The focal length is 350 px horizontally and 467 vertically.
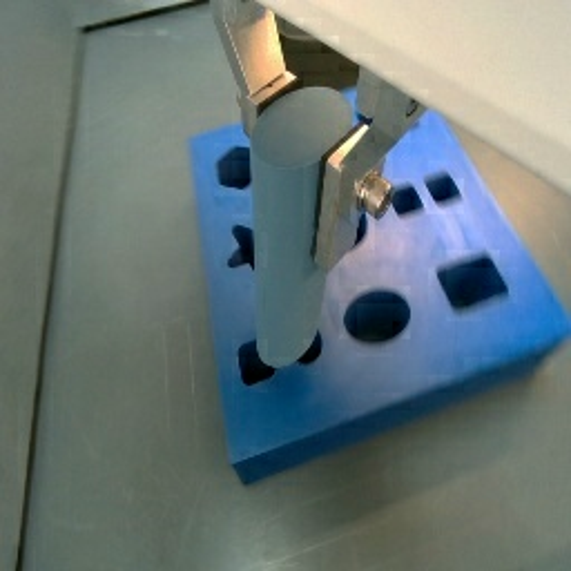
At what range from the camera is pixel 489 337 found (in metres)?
0.22

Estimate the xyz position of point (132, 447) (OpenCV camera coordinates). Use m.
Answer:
(-0.109, 0.089, 0.259)

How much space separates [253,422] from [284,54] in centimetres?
29.8

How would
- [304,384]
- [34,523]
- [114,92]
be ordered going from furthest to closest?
[114,92], [34,523], [304,384]

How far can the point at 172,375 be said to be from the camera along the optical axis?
0.924 feet

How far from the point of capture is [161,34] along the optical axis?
506 mm

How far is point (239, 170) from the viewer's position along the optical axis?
332 mm

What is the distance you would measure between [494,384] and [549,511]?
0.07m

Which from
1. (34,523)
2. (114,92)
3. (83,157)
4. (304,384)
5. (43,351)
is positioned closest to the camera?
(304,384)

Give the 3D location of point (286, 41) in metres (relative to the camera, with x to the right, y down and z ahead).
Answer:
(0.008, -0.194, 0.364)

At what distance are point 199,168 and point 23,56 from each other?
11.32 inches

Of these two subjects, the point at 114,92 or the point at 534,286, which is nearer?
the point at 534,286

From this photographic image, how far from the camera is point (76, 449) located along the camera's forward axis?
0.26 metres

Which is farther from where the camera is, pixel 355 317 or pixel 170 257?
pixel 170 257

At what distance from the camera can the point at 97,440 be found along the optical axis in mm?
263

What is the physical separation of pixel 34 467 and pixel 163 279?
145mm

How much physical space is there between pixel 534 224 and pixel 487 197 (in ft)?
0.29

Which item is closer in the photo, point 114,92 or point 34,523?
point 34,523

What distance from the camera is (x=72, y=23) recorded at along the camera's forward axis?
0.53m

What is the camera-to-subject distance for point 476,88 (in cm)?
6.3

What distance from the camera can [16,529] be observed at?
23.4 centimetres

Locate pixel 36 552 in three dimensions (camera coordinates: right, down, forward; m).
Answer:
(-0.163, 0.134, 0.234)
